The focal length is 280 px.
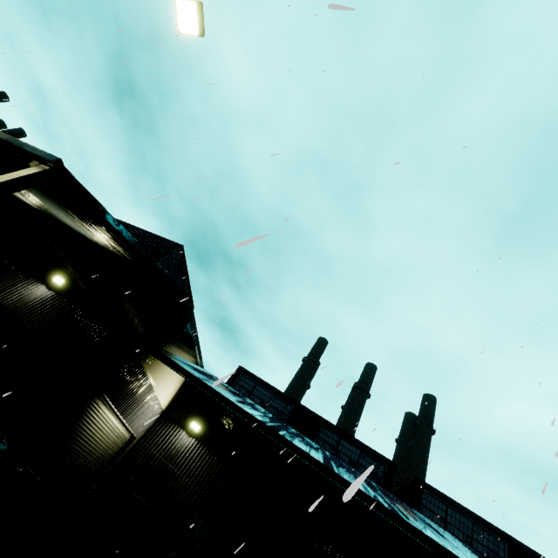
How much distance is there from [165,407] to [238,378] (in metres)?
5.62

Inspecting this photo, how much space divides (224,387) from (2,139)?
33.7 feet

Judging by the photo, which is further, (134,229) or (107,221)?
(134,229)

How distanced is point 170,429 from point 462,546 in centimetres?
1209

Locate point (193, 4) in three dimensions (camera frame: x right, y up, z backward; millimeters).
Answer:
(-2043, 6523, -6637)

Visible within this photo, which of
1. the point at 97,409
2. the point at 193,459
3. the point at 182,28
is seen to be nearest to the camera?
the point at 182,28

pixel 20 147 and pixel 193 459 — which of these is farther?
pixel 193 459

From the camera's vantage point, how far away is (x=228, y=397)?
9086mm

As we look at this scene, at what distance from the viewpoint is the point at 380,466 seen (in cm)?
1562

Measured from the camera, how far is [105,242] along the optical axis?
10.2 m

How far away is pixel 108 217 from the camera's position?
689 cm

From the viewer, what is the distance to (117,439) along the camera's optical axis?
11.7 meters

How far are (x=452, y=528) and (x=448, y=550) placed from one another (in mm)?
10982

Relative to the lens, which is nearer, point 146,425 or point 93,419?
point 93,419

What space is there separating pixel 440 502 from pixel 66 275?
21254 mm

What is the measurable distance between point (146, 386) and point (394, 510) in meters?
9.65

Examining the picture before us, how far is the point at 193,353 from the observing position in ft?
45.4

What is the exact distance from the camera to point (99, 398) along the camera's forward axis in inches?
387

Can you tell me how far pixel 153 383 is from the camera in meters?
11.9

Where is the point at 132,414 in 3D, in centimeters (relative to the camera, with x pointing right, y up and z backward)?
(-605, -558, -1149)

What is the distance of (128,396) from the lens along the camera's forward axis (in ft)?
35.4

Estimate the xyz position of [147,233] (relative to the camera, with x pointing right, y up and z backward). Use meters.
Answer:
(-7.01, 2.45, -14.91)

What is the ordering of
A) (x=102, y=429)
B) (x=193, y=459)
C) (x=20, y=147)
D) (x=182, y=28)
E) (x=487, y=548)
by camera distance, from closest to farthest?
(x=20, y=147) → (x=182, y=28) → (x=102, y=429) → (x=193, y=459) → (x=487, y=548)
